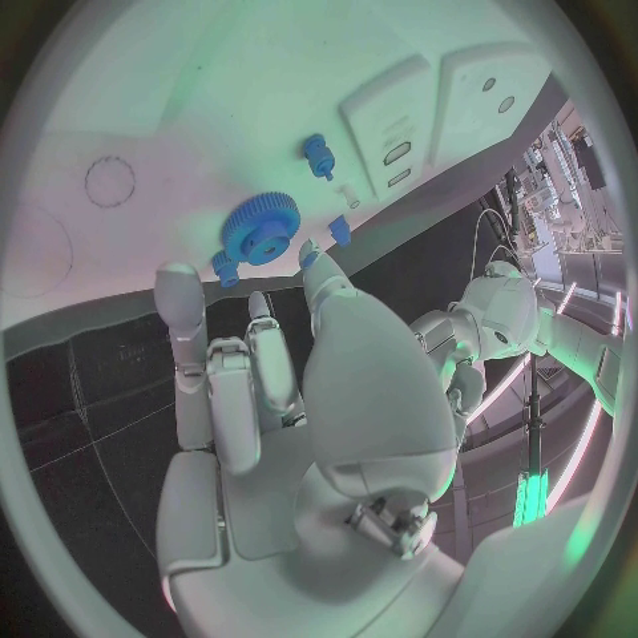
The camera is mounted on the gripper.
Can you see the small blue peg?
Yes
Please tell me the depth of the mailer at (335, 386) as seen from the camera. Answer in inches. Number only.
Mailer not found
